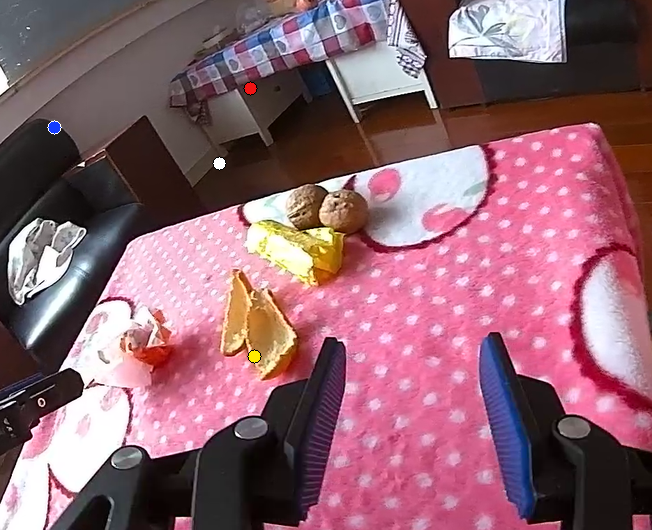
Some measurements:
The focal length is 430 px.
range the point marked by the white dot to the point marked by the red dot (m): 0.48
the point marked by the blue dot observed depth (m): 1.40
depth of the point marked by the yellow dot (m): 0.27
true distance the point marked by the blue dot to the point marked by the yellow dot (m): 1.65
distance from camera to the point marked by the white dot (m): 2.26
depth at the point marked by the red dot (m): 1.95
